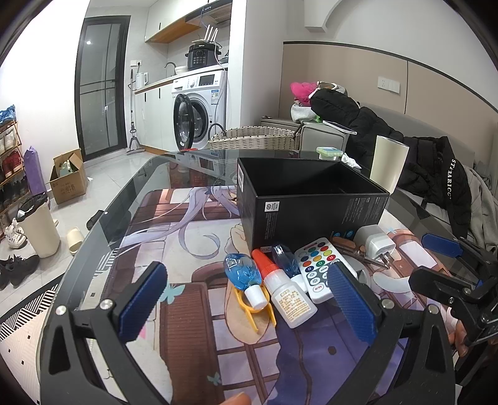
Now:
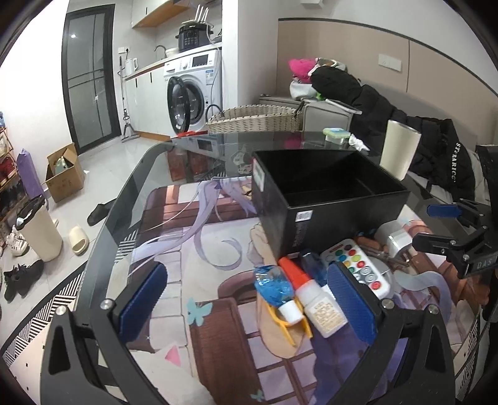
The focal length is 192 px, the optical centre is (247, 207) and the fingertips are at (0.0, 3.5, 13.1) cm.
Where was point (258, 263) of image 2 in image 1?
[231, 253]
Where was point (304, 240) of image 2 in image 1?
[275, 232]
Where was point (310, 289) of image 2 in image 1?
[276, 277]
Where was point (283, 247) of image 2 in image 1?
[255, 239]
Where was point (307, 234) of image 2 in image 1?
[278, 226]
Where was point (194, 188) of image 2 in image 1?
[186, 192]
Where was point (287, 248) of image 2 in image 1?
[259, 241]
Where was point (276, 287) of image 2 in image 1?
[243, 271]
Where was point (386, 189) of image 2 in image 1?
[363, 191]
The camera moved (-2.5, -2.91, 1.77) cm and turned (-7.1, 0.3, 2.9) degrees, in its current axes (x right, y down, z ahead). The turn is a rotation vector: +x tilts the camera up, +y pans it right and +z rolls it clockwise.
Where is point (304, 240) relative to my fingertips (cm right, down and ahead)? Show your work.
Same point in image 1: (275, 232)
Lens distortion: small
With the camera's turn undone = (275, 232) rotated by (7.1, -0.3, -2.9) degrees = (274, 207)
Disparity in y = 207 - 240 = -33 px
Pixels from centre = 207 - 207 = 0 px
Depth = (focal length * move down - pixels from centre * move ahead) / disparity = (192 * (-2.91) - 0 * 1.77) / (-33) = (-558.72 - 0) / (-33) = -558.72 / (-33) = 16.9 cm
Right of the camera ≈ 5.2 cm
Down from the camera ≈ 3.0 cm
From the fingertips = (right, down, depth) - fingertips = (5.2, 3.0, 16.9) - (0.0, 3.5, 13.1) = (5.2, -0.5, 3.8) cm
Would the fingertips close on that exact spot? no
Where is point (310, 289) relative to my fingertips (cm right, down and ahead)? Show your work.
Same point in image 1: (276, 277)
Lens distortion: too large to triangulate
Depth by eye ≈ 14.3 cm
Right of the camera ≈ 5.2 cm
Down from the camera ≈ 6.9 cm
From the fingertips = (right, down, depth) - fingertips = (5.2, 6.9, 14.3) - (0.0, 3.5, 13.1) = (5.2, 3.4, 1.2) cm
Would the fingertips close on that exact spot? no
